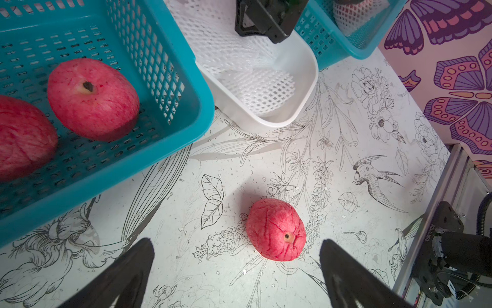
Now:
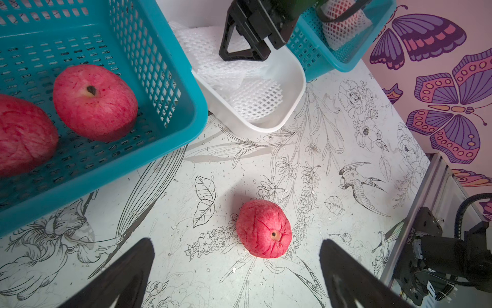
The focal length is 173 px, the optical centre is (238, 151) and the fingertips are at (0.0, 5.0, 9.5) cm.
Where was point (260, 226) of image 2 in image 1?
[272, 228]
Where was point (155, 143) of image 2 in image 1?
[159, 142]
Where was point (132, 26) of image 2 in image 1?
[130, 15]
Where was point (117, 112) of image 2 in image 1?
[117, 110]
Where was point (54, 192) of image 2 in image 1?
[56, 197]
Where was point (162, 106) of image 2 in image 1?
[165, 101]
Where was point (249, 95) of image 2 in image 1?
[260, 87]
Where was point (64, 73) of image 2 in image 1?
[58, 69]
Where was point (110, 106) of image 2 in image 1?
[108, 103]
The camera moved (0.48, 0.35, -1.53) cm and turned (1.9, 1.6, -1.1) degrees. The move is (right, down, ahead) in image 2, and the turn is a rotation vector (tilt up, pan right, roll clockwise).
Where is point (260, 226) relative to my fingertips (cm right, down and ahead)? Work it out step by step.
In image 1: (272, 228)
Lens distortion: small
Corrected for the turn = (272, 228) rotated by (-1.9, -1.6, 1.1) degrees = (266, 235)
Disparity in y = 235 − 226 = 9 px, too small to triangulate
Depth by eye ≈ 20.7 cm
Right of the camera ≈ 2.7 cm
Down from the camera ≈ 8.5 cm
From the fingertips = (right, down, depth) − fingertips = (2.7, 8.5, 20.7) − (0.0, 5.0, 9.5) = (2.7, 3.5, 11.2) cm
Between the fingers? no
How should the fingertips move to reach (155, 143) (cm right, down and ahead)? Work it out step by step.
In image 1: (159, 142)
Lens distortion: small
Corrected for the turn = (159, 142) rotated by (-1.9, -1.6, 1.1) degrees = (153, 146)
Disparity in y = 146 − 143 = 3 px, too small to triangulate
Depth by eye ≈ 14.4 cm
Right of the camera = (x − centre x) × depth ÷ focal length = (155 − 238) × 14.4 ÷ 173 = -6.9 cm
Down from the camera = (y − centre y) × depth ÷ focal length = (143 − 151) × 14.4 ÷ 173 = -0.7 cm
From the fingertips = (right, down, depth) − fingertips = (-6.9, -0.7, 14.4) − (0.0, 5.0, 9.5) = (-6.9, -5.7, 4.9) cm
Between the fingers? no
